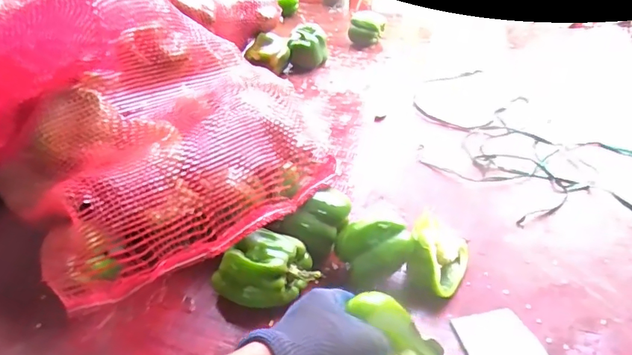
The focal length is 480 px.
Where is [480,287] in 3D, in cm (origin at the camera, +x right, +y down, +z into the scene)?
(19.4, 13.0, 56.3)

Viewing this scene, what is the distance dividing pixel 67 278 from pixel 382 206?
1.324 ft

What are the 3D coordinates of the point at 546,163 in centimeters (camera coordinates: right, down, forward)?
(34.9, -2.1, 72.4)

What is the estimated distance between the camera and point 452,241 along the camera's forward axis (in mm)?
574

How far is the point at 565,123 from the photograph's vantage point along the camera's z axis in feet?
2.59

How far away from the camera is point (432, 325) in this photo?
52.9 cm

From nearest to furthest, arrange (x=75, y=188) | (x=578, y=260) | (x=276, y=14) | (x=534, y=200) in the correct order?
(x=75, y=188)
(x=578, y=260)
(x=534, y=200)
(x=276, y=14)

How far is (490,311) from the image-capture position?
53.7 cm

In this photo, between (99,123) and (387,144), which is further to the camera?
(387,144)

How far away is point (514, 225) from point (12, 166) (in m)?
0.62

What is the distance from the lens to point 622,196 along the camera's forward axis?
2.176 ft

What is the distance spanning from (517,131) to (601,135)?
127 millimetres

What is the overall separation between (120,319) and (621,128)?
79.2 centimetres

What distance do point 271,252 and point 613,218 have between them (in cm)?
45.7

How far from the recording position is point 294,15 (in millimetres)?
1249

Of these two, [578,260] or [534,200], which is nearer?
[578,260]

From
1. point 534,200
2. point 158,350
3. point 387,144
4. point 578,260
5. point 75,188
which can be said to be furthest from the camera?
point 387,144

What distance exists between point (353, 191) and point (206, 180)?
0.870ft

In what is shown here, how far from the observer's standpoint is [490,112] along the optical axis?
830 millimetres

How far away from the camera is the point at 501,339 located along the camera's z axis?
510mm

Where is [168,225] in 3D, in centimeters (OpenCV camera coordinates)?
(-14.4, 4.7, 46.7)

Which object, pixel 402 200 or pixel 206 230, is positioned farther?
pixel 402 200

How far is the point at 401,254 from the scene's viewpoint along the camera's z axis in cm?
54.1
